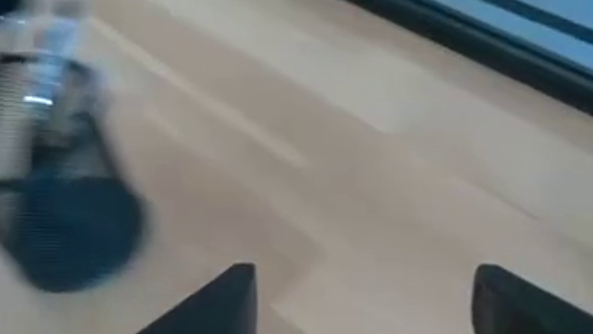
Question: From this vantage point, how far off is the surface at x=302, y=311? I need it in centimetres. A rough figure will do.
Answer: The depth is 32 cm.

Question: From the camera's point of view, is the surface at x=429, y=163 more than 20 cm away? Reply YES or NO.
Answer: YES

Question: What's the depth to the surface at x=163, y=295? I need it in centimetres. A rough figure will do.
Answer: The depth is 33 cm.

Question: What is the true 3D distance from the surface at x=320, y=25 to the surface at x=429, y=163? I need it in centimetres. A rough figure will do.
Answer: Close to 17 cm.

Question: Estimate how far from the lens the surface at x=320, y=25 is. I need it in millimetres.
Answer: I'd say 482 mm.

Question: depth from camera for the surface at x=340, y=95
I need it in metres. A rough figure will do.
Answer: That's 0.43 m.

